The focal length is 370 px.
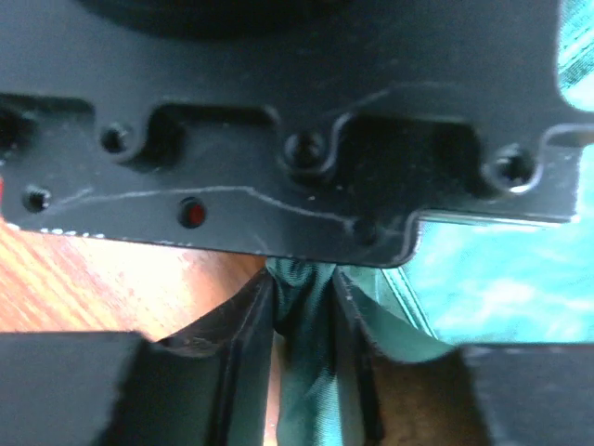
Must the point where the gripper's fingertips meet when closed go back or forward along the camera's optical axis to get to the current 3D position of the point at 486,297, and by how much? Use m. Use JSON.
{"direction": "forward", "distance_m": 0.029}

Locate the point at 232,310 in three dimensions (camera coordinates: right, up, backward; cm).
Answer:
(-1.9, -2.2, -9.6)

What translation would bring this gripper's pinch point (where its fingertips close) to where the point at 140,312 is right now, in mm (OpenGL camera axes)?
(-66, -17, -1)

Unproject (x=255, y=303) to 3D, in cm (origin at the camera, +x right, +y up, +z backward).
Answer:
(-1.4, -2.1, -10.2)

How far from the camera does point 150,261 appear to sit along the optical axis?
5.61 inches

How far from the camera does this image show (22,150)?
0.144 feet

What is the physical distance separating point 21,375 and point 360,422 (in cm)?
5.4

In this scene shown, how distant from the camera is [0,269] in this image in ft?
0.442

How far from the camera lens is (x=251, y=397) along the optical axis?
0.083 m

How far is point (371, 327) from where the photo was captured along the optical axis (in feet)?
0.278

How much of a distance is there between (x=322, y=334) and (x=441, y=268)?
0.214ft

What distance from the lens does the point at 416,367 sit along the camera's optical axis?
0.140 feet

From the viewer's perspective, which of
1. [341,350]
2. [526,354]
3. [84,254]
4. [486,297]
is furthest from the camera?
[486,297]

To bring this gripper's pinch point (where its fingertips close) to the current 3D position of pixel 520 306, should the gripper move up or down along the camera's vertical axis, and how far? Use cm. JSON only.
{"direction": "down", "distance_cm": 2.1}

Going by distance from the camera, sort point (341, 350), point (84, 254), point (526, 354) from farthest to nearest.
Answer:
point (84, 254), point (341, 350), point (526, 354)

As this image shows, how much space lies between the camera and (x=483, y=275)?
17.4cm

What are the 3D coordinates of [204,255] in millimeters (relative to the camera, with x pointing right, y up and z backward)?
(-40, -11, -145)

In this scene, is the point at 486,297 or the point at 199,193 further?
the point at 486,297

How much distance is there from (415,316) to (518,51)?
0.486ft

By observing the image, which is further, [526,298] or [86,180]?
[526,298]

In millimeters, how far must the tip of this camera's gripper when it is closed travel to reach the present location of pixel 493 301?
101

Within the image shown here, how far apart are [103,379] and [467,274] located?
0.554 feet

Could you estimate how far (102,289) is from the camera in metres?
0.144

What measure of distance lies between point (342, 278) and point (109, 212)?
0.305 feet

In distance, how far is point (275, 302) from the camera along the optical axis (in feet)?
0.451

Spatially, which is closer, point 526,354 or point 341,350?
point 526,354
